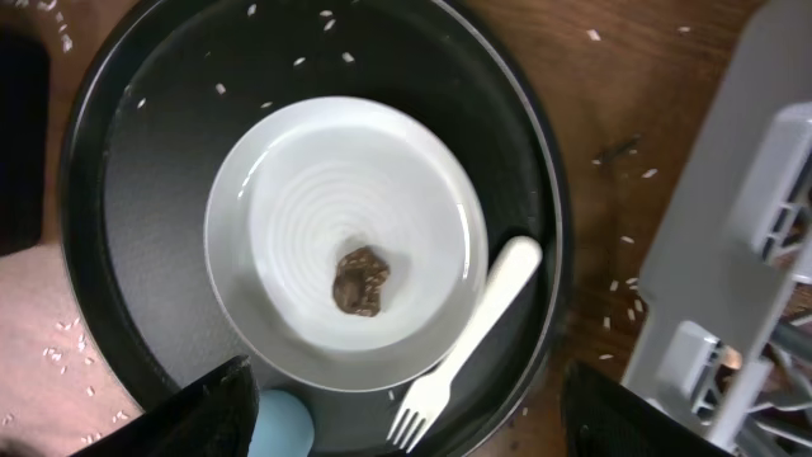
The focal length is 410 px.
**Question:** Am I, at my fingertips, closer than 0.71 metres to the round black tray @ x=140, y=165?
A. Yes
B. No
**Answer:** A

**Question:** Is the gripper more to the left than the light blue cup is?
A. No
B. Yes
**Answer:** A

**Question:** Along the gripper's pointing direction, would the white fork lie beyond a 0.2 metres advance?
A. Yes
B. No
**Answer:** B

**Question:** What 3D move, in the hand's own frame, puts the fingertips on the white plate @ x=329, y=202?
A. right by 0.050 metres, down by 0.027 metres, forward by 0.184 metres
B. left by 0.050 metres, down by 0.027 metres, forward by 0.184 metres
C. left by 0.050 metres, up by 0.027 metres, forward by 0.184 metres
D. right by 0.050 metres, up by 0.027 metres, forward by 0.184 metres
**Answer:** B

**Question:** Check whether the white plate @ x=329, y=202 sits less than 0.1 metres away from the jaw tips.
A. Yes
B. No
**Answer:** B

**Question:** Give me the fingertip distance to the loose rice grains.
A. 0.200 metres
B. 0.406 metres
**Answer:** B

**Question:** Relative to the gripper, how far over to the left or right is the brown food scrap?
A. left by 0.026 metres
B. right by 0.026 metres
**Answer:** A

